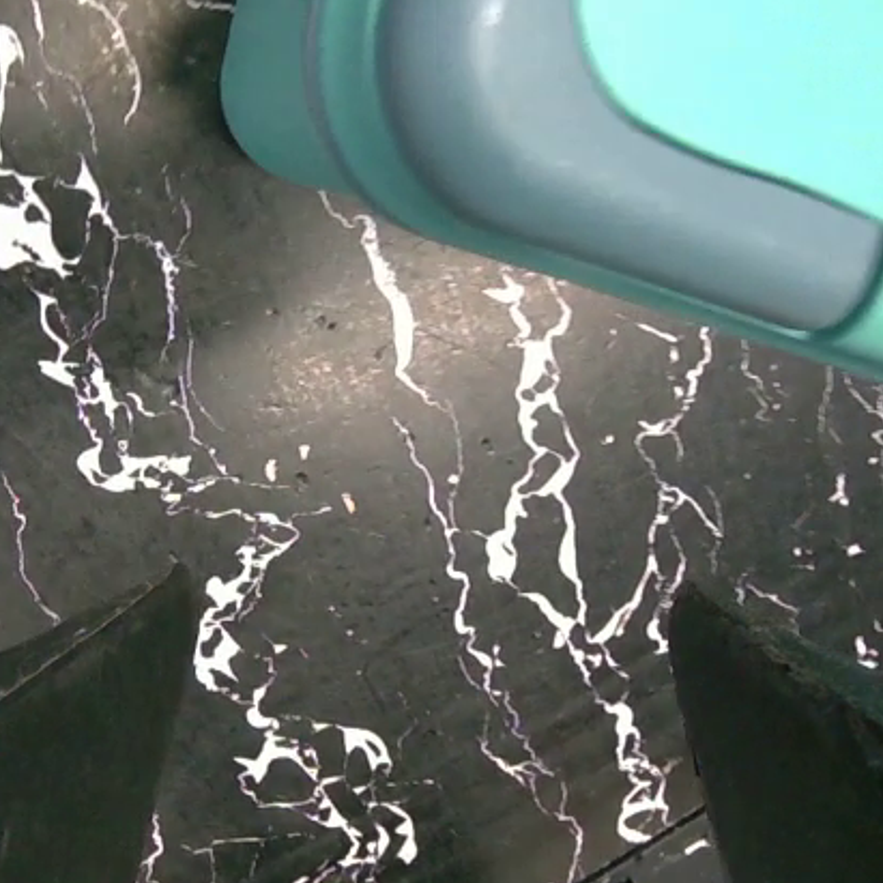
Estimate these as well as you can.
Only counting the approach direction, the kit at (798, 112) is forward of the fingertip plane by 2.5 cm.
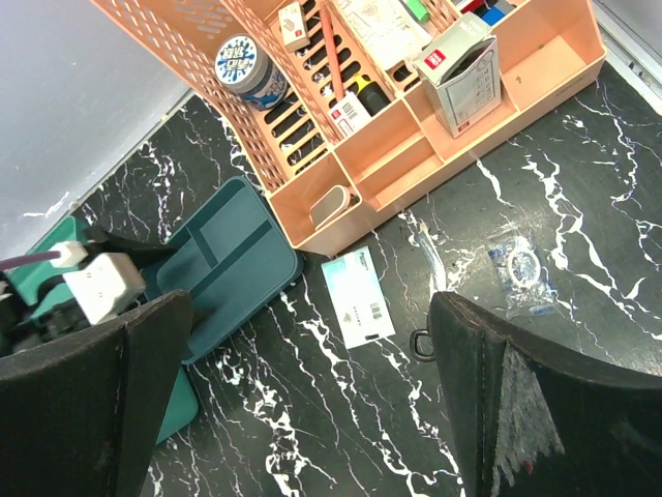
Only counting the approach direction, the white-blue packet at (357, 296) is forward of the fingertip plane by 16.9 cm.
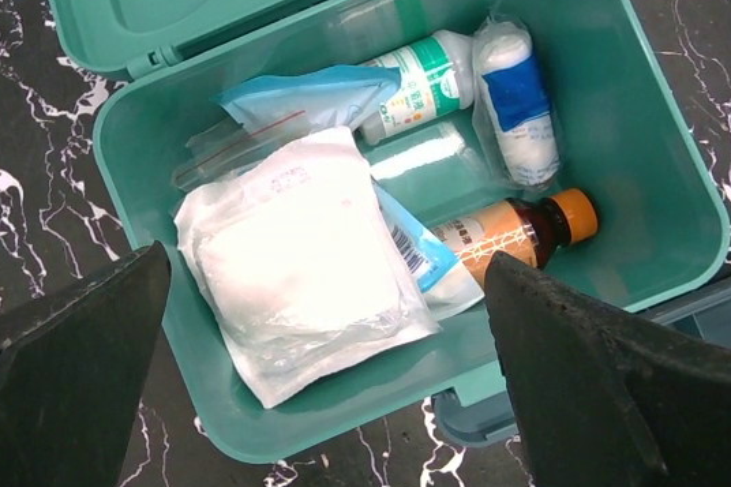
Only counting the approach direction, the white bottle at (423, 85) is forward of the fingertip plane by 14.6 cm.
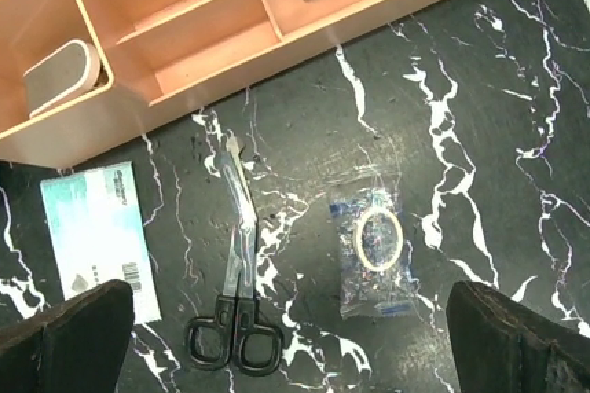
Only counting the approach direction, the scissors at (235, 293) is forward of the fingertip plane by 10.2 cm.
